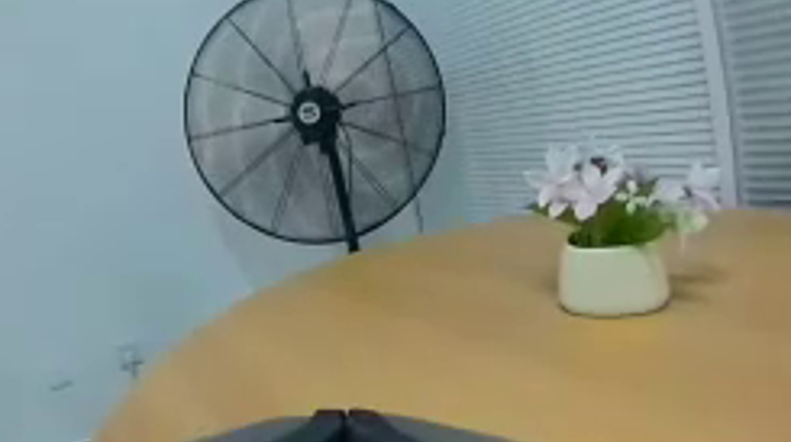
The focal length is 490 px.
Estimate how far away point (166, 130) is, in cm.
157.5
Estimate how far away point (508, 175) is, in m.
1.300
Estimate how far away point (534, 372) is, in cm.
41.7
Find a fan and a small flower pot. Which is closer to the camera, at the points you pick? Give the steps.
Fan: at (318, 88), depth ≈ 141.3 cm
Small flower pot: at (605, 282), depth ≈ 47.6 cm
Comparison: 47.6 < 141.3
Closer: small flower pot
